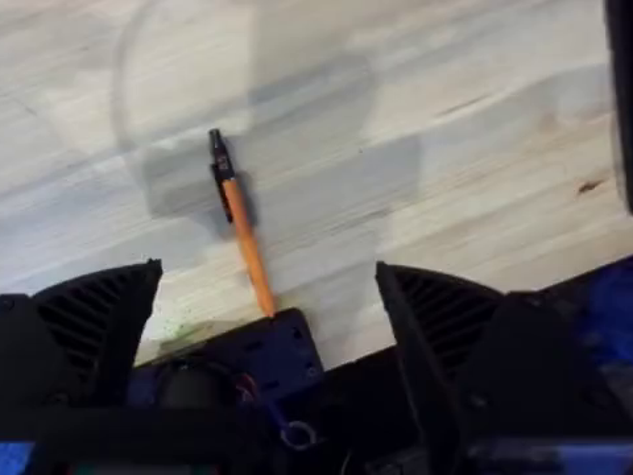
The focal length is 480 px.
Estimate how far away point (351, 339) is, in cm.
40.1
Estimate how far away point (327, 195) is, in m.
0.355
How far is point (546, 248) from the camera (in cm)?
40.1
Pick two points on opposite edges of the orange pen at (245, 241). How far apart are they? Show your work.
Real size ≈ 14.9 cm
Opposite edges: (210, 130), (270, 316)
Size in pixels = sqrt((270 - 210)^2 + (316 - 130)^2) = 195 px
